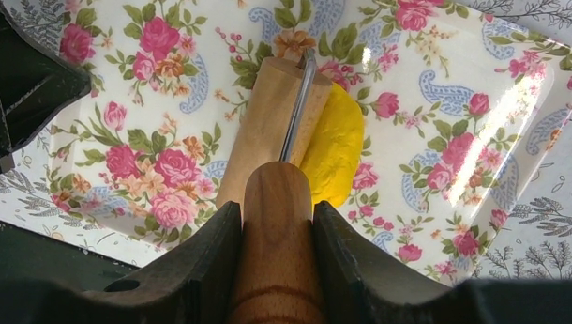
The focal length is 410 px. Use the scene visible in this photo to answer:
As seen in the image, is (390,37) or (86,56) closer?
(390,37)

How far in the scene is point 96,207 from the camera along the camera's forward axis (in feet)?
0.97

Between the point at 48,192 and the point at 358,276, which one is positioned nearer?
the point at 358,276

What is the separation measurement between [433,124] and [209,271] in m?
0.20

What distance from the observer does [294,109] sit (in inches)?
7.61

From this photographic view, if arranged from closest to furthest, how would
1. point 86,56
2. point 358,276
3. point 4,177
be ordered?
point 358,276, point 86,56, point 4,177

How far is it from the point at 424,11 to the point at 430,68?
3.3 centimetres

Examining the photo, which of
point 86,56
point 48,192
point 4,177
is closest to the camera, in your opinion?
point 86,56

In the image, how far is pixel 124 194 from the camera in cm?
29.6

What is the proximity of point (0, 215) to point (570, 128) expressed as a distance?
0.41 m

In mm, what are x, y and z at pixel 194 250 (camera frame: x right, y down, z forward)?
(-22, 21, 97)

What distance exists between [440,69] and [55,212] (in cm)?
29.6

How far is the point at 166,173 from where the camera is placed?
0.934 feet

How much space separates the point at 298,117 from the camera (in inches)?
7.59

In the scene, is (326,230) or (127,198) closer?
(326,230)

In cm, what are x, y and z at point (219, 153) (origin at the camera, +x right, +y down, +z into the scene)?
(-4.5, -0.6, 27.4)

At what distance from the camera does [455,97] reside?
0.24 meters

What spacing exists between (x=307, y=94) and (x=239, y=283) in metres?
0.11

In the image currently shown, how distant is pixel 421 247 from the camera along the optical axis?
283mm

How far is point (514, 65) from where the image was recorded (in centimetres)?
23.4

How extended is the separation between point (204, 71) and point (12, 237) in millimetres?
220

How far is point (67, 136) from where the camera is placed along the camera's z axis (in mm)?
278

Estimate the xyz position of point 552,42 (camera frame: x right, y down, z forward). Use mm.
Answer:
(140, -63, 213)
